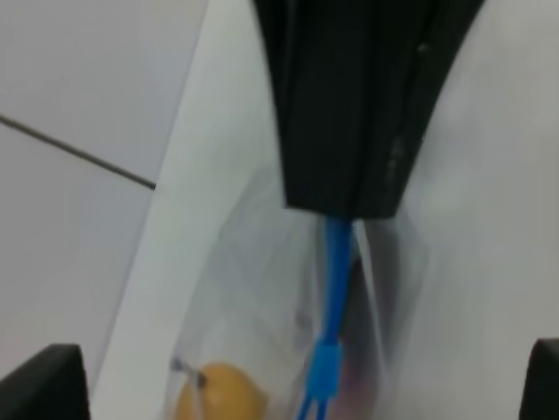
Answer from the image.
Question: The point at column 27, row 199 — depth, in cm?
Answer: 48.0 cm.

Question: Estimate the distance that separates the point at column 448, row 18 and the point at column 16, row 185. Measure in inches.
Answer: 15.7 in.

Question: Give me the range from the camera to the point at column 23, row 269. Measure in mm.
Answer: 474 mm.

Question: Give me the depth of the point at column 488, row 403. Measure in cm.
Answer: 32.0 cm.

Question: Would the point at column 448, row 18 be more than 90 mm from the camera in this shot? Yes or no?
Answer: Yes.

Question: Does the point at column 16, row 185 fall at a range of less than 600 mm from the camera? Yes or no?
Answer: Yes.

